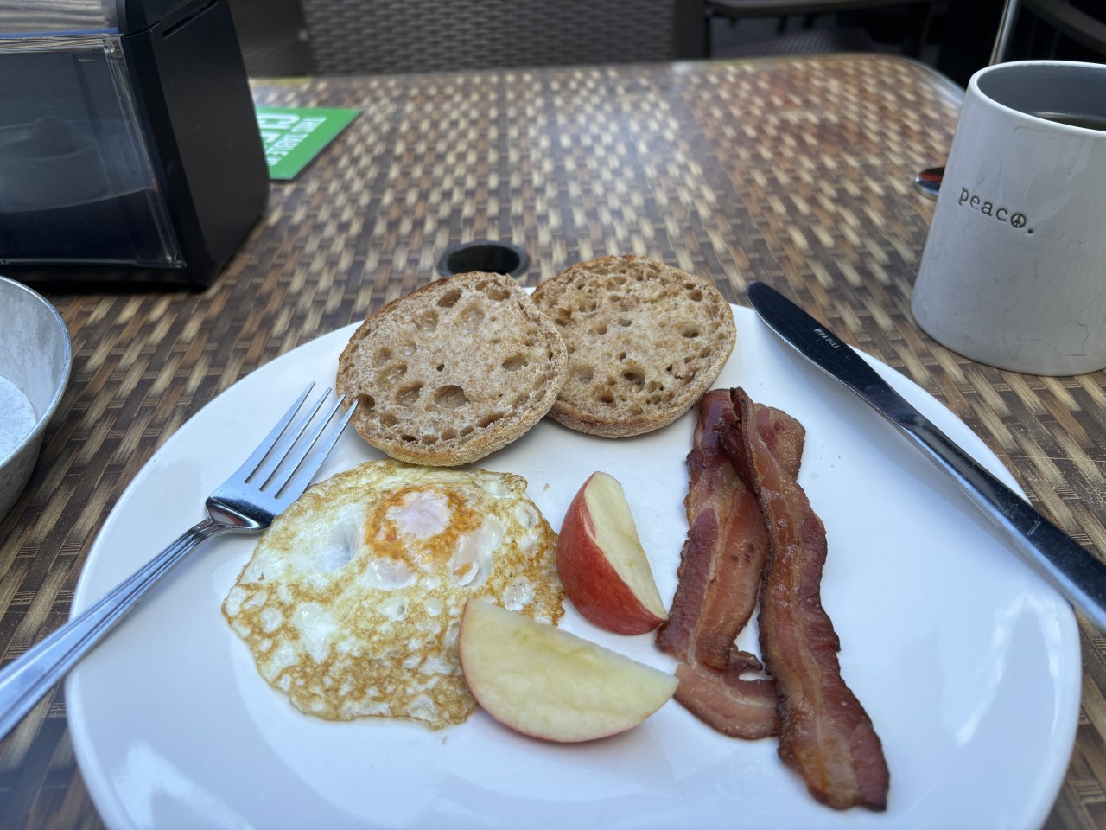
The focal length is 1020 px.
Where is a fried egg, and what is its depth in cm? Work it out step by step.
Pixel: (388, 585)
Edge pixels: (252, 652), (541, 516)
Span in pixels = √((541 − 252)² + (652 − 516)²) = 319 px
Actual span ≈ 10.0 cm
Depth = focal length × actual span / span in pixels = 1020 × 10.0 / 319 = 32.0 cm
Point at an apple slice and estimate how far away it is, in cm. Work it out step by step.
Pixel: (554, 679)
Edge pixels: (457, 645), (656, 710)
Span in pixels = √((656 − 457)² + (710 − 645)²) = 209 px
Actual span ≈ 5.9 cm
Depth = focal length × actual span / span in pixels = 1020 × 5.9 / 209 = 28.8 cm
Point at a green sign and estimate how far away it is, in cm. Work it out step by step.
Pixel: (297, 137)
Edge pixels: (265, 152), (359, 110)
Span in pixels = √((359 − 265)² + (152 − 110)²) = 103 px
Actual span ≈ 6.8 cm
Depth = focal length × actual span / span in pixels = 1020 × 6.8 / 103 = 67.3 cm
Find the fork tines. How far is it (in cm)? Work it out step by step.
Pixel: (295, 447)
Edge pixels: (256, 488), (344, 395)
Span in pixels = √((344 − 256)² + (488 − 395)²) = 128 px
Actual span ≈ 4.6 cm
Depth = focal length × actual span / span in pixels = 1020 × 4.6 / 128 = 36.7 cm
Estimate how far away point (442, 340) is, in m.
0.40
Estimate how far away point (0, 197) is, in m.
0.46
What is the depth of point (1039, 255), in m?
0.38
